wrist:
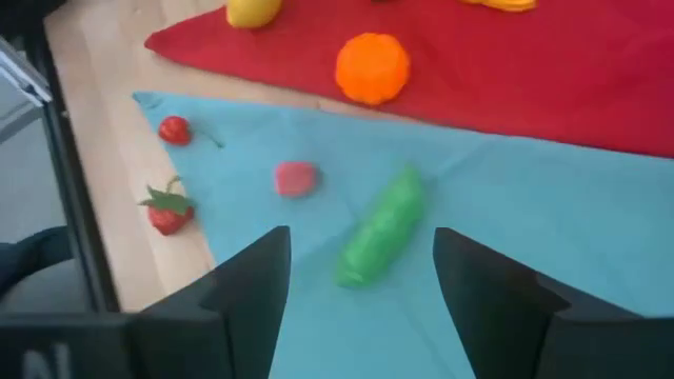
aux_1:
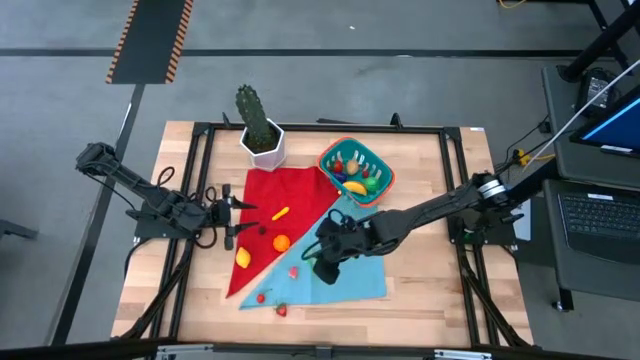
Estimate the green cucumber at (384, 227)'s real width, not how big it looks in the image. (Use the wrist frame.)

0.034 metres.

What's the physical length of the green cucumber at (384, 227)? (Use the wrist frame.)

0.090 metres.

